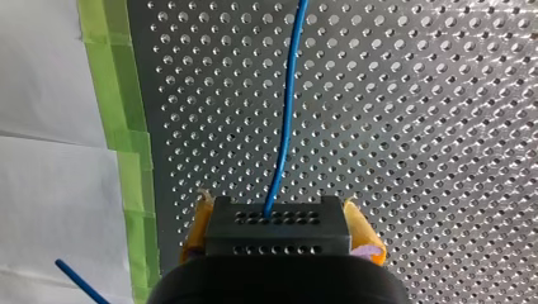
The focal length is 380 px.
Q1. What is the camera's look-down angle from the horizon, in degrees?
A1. 64

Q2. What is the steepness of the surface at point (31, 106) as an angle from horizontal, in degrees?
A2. 3

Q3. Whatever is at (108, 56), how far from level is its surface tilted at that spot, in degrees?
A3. 0

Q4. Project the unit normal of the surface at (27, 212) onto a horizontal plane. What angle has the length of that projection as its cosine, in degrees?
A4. 86

